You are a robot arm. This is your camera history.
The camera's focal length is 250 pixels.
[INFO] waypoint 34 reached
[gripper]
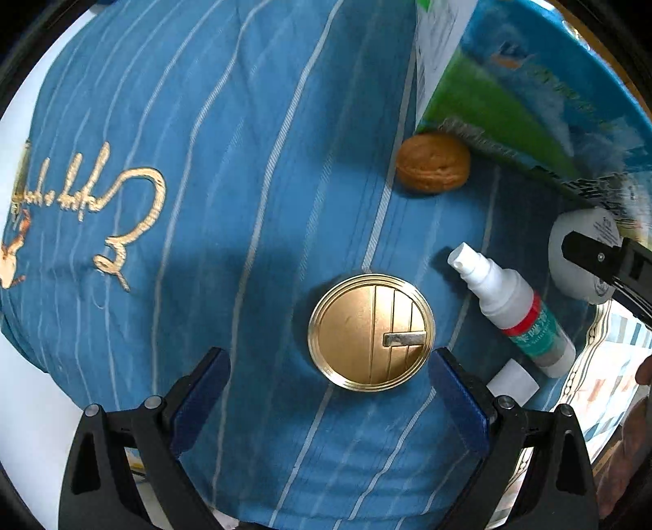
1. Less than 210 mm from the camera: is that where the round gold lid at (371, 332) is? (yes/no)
yes
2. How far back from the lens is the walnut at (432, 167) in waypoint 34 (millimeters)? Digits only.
101
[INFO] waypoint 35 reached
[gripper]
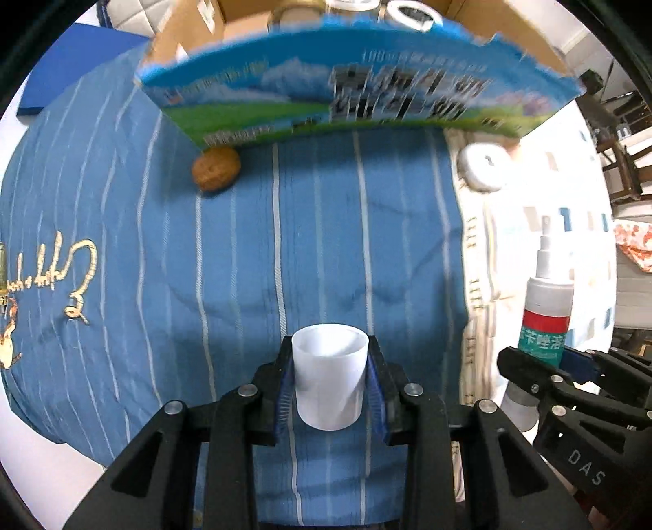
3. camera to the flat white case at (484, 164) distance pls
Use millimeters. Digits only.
162
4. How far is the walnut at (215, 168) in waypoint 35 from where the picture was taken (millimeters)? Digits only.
156
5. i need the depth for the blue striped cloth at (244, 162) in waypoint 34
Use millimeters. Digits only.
122
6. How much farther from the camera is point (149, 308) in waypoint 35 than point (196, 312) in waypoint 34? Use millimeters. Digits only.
34
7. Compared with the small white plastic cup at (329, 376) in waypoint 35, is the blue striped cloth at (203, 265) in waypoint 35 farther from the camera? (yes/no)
yes
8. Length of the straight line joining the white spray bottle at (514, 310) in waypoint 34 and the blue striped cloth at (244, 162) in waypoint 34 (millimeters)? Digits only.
163
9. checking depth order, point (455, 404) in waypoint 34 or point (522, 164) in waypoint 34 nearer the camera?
point (455, 404) in waypoint 34
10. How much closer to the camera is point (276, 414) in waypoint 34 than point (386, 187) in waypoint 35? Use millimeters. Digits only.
34
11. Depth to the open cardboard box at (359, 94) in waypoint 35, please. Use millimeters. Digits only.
125
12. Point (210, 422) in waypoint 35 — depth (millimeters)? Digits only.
66
